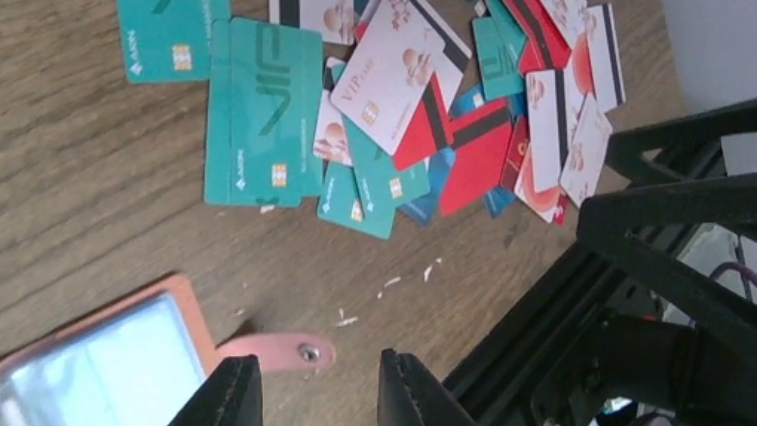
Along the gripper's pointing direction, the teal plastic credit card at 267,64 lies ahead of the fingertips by 21cm.
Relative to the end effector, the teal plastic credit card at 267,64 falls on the left.
